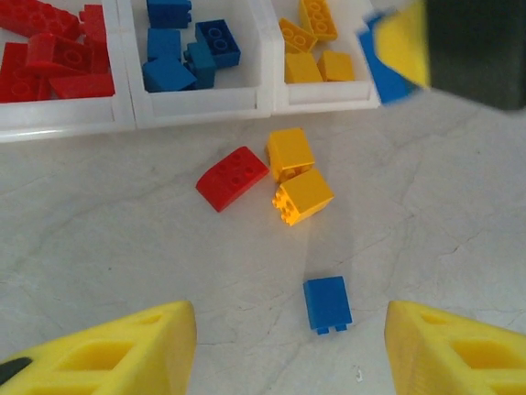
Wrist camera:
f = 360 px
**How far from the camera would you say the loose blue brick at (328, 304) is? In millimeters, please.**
292mm.

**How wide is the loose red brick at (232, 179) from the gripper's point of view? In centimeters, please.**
3.5cm.

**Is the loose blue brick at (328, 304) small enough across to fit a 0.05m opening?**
Yep.

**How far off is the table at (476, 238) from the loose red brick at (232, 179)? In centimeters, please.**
25.9cm.

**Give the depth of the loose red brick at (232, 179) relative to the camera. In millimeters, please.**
310mm.

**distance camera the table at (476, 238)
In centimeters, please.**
37.3cm.

